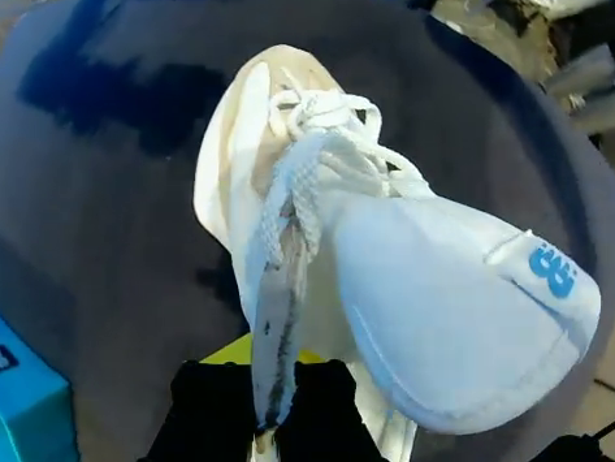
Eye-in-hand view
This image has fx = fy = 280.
Q: what is distance between the spot at 94,193 and the spot at 116,16
Use meters. Tell me briefly.
A: About 0.303 meters.
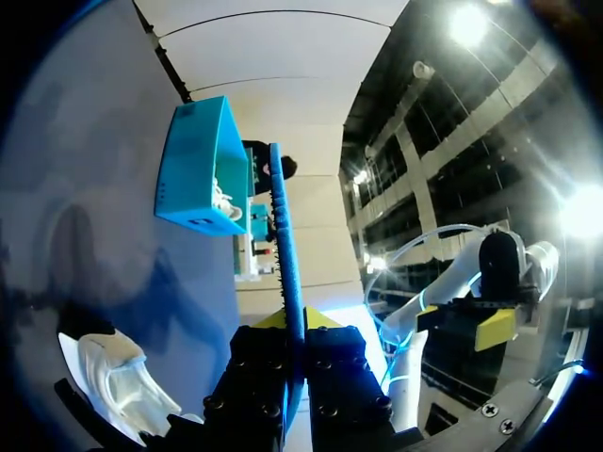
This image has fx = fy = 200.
Q: what is distance between the spot at 236,250 and the spot at 317,124
Use meters. Tell me briefly.
A: About 1.849 meters.
